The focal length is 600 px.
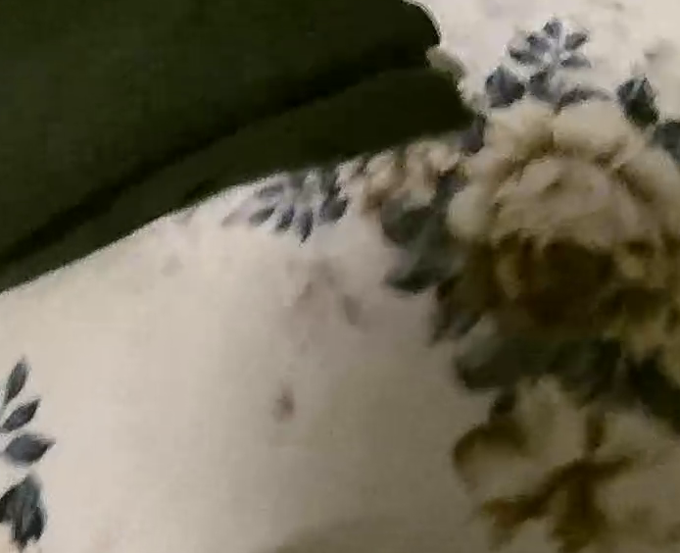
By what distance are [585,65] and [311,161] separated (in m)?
0.135

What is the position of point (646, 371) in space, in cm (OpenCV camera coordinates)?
(10.2, 2.3, 18.0)

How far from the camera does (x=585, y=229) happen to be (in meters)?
0.210

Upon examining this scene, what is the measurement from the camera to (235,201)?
254 millimetres

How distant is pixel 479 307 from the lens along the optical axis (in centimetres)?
20.4

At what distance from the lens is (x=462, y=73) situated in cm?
26.1

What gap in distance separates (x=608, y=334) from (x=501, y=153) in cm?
8.4

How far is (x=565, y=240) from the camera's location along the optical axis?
210 millimetres

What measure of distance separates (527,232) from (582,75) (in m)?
0.091

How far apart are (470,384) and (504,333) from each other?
0.84 inches

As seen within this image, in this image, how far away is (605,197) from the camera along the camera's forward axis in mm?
214

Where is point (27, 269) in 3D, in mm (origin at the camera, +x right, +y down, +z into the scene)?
(-151, -9, 270)

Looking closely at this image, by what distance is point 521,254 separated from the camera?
0.693 feet

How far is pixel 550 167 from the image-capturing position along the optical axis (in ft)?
0.744

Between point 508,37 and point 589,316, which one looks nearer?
point 589,316
